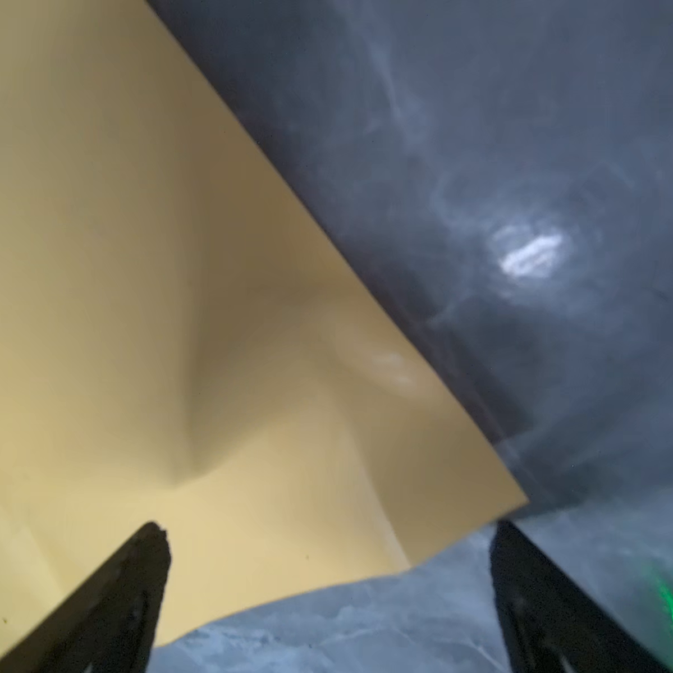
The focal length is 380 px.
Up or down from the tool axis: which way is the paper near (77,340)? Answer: up
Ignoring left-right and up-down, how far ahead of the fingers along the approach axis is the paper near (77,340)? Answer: around 0.020m
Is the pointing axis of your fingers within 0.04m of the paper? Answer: nope
